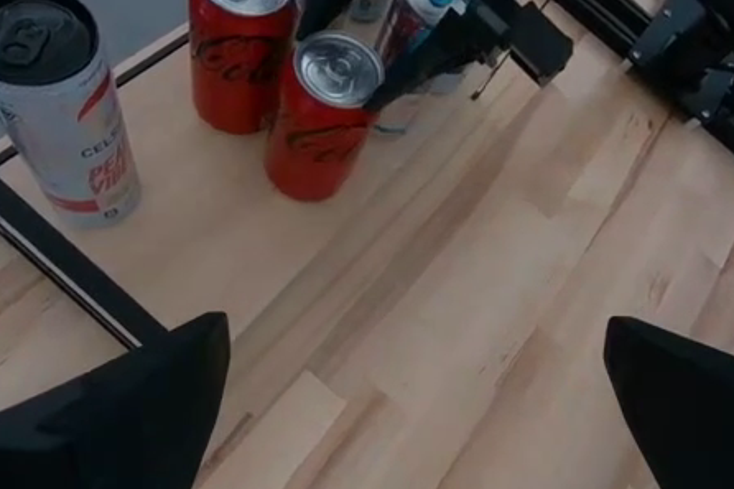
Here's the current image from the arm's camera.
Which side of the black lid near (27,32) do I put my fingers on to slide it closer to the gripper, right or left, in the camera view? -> Left.
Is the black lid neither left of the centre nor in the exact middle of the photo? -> No.
